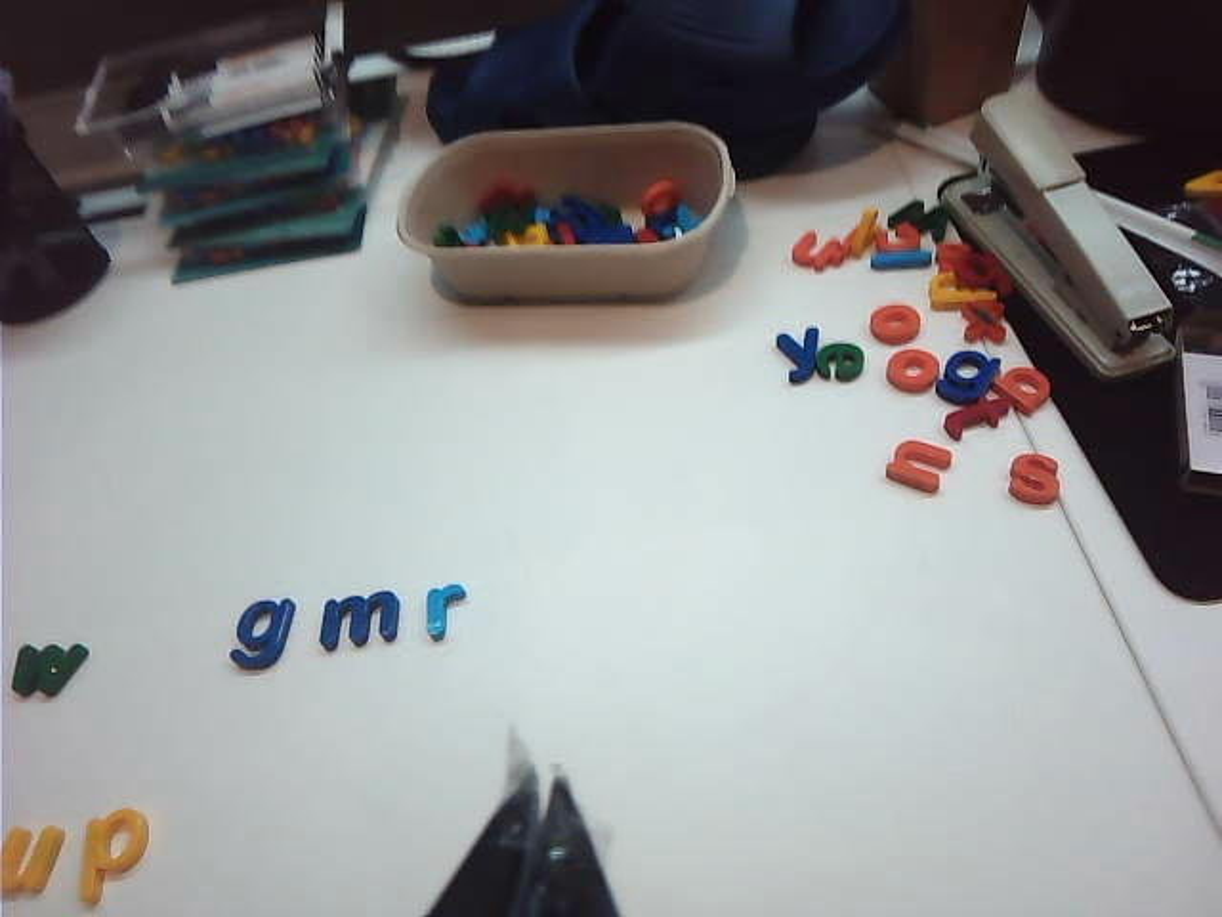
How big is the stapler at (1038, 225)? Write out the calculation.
Real size ≈ 15.4 cm
Opposite edges: (972, 131), (1140, 372)
Apparent size = √((1140 - 972)² + (372 - 131)²) = 294 px
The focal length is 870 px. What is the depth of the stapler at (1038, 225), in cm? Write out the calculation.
Depth = focal length · real size / apparent size = 870 · 15.4 / 294 = 45.6 cm
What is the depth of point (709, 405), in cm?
43.8
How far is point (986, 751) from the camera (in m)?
0.313
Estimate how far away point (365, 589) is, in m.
0.400
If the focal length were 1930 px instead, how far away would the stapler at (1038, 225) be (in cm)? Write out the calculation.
Depth = focal length · real size / apparent size = 1930 · 15.4 / 294 = 101.1 cm
